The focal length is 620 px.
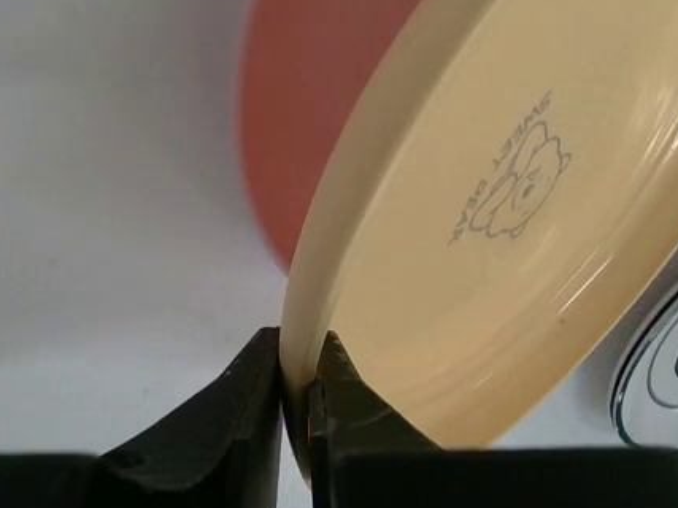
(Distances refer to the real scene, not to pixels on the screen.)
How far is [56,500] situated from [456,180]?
145 mm

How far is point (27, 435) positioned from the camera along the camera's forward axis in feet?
0.794

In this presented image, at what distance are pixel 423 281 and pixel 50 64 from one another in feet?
0.399

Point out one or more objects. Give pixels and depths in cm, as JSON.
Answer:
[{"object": "pink plate", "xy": [323, 92], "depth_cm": 19.9}]

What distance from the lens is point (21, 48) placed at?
16.5 centimetres

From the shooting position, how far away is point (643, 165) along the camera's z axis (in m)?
0.223

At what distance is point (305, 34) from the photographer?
0.187 metres

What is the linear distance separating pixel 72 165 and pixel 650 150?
19.3 cm

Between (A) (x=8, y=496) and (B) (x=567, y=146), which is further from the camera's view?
(B) (x=567, y=146)

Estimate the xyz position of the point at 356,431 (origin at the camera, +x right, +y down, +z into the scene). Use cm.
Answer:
(0.2, 2.4, 8.4)

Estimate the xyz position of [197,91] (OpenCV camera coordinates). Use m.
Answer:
(-0.043, -0.049, 0.187)

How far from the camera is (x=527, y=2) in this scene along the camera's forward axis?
0.139 m

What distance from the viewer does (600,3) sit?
0.513ft

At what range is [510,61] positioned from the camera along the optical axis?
0.490 ft

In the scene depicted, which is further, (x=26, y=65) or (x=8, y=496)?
(x=26, y=65)

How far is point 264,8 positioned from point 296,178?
0.185 ft

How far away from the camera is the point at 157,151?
0.194 metres

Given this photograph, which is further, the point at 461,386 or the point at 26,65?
the point at 461,386
